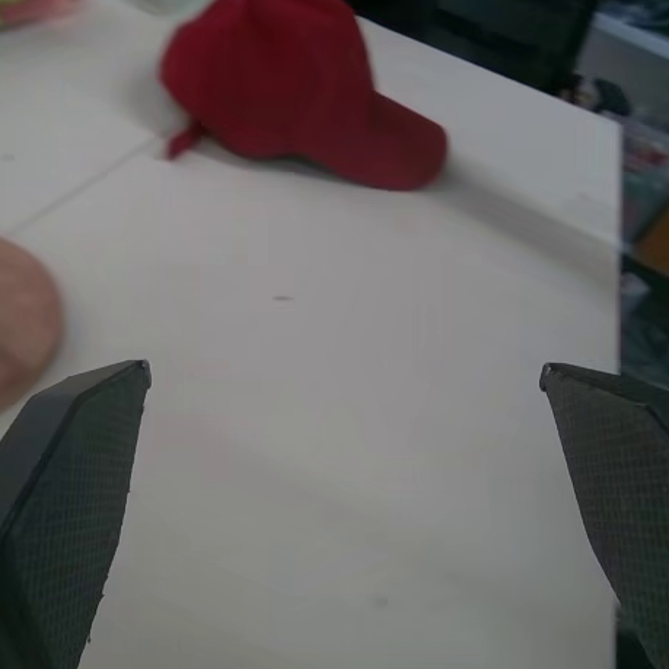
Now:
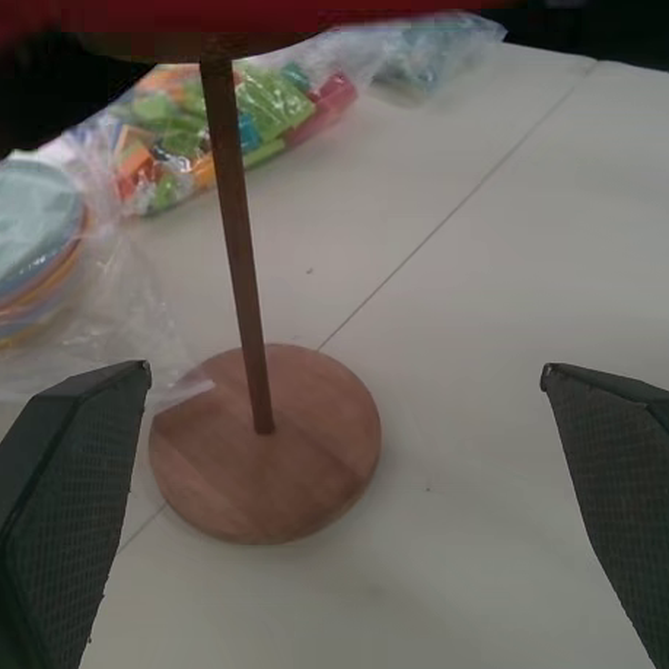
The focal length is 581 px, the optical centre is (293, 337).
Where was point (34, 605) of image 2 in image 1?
on the gripper
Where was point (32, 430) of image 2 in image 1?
on the gripper
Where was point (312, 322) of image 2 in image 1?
[0, 209]
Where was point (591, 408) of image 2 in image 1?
on the gripper
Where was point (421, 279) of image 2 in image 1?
[138, 178]
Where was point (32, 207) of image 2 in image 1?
out of view
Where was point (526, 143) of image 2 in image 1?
hidden
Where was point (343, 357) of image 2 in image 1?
[32, 247]
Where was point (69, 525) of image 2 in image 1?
on the gripper
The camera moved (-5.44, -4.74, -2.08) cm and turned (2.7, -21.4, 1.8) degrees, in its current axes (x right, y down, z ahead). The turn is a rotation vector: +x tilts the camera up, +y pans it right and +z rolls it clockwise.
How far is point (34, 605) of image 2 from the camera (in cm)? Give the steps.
Same point in image 1: it moves with the camera, so can't triangulate
Depth by eye ≈ 6.1 cm
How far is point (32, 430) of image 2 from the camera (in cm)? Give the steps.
Same point in image 1: it moves with the camera, so can't triangulate
Depth by eye ≈ 7.0 cm
